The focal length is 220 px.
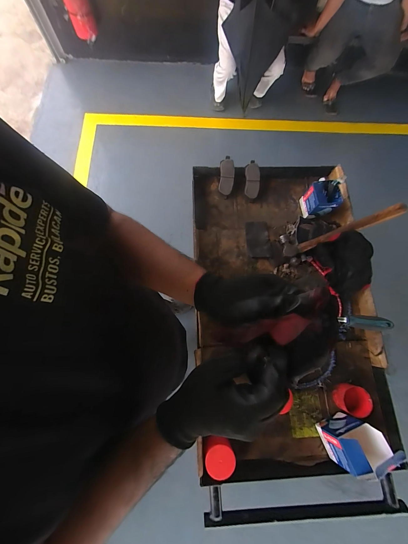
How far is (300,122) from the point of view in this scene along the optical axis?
6.884 feet

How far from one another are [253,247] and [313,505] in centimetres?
64.2

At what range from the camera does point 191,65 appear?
6.830ft

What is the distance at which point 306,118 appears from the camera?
83.52 inches

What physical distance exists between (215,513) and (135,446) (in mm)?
405

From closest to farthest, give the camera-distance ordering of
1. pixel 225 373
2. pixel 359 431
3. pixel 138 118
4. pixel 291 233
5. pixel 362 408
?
pixel 225 373 → pixel 359 431 → pixel 362 408 → pixel 291 233 → pixel 138 118

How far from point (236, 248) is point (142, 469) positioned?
529 millimetres

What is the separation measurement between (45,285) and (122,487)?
247 mm

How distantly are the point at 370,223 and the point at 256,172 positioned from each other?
364 millimetres

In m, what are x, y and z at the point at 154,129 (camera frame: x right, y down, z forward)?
(-0.432, -1.248, 1.953)

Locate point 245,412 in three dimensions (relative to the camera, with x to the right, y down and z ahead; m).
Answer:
(0.041, 0.137, 0.217)

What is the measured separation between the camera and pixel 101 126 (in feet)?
6.32

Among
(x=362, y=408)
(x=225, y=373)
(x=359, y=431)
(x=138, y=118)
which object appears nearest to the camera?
(x=225, y=373)

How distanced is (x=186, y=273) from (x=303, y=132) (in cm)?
245.4

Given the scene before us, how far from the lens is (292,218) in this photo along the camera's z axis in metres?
0.71

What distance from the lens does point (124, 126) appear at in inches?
76.75

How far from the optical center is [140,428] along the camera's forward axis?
258mm

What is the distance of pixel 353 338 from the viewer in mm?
614

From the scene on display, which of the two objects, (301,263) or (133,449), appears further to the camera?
(301,263)

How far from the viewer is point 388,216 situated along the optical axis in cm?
64.0

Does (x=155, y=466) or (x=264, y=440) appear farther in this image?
(x=264, y=440)

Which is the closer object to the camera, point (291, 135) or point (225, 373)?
point (225, 373)

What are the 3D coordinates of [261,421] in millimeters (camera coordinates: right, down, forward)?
(56, 146, 218)
